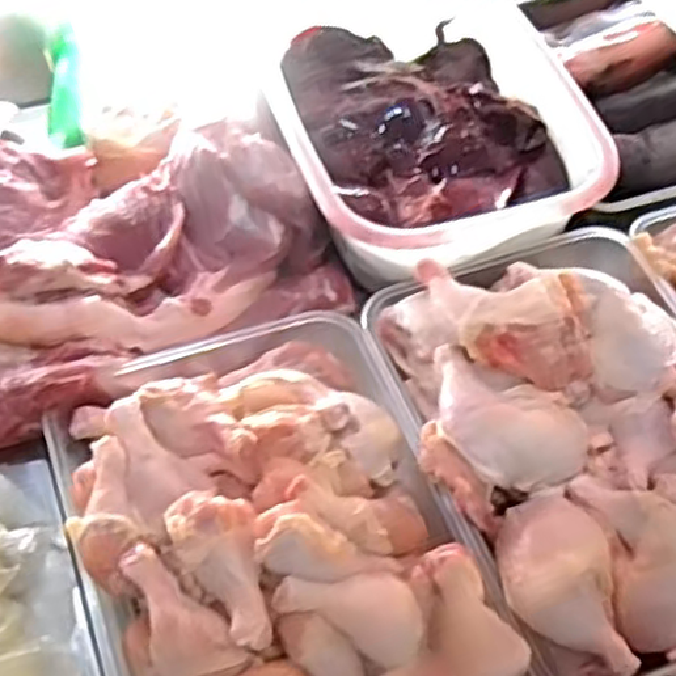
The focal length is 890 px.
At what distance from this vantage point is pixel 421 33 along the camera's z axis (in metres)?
1.106

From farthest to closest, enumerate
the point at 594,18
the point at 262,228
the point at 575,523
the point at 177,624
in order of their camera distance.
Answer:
1. the point at 594,18
2. the point at 262,228
3. the point at 575,523
4. the point at 177,624

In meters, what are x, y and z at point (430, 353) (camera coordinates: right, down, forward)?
(0.086, 0.014, 0.820)

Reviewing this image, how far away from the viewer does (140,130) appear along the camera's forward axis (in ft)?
3.245

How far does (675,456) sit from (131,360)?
492 millimetres

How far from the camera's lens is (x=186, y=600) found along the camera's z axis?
2.127ft

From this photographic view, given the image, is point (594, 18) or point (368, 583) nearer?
point (368, 583)

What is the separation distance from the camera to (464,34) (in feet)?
3.544

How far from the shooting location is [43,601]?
29.62 inches

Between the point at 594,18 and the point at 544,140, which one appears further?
the point at 594,18

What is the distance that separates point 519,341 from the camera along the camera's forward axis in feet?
2.520

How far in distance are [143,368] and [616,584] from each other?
0.455 metres

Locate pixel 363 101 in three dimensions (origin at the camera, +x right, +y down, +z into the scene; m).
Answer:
(0.028, -0.257, 0.989)

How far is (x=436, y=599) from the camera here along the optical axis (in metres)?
0.657

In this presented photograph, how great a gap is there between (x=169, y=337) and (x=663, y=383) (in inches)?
17.98

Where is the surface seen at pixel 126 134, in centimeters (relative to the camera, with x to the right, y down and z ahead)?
(-23.1, -22.1, 99.0)

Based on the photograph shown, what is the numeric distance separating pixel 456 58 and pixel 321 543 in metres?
0.684

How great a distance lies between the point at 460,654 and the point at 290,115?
54.7 centimetres

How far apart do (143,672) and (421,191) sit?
0.540 m

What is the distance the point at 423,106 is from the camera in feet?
3.341

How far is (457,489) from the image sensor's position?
72.4 cm

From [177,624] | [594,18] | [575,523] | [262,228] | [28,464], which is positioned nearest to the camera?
[177,624]

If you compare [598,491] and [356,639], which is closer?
[356,639]
